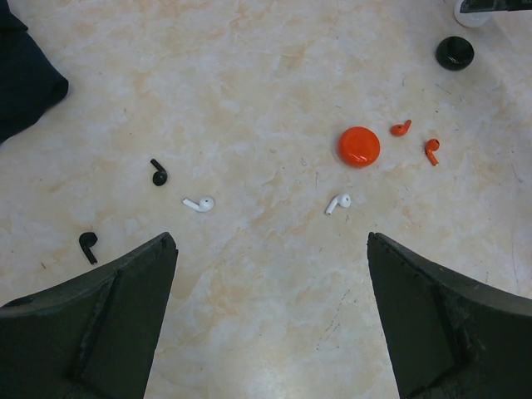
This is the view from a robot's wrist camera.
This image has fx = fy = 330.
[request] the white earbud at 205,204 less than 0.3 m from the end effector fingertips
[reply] Yep
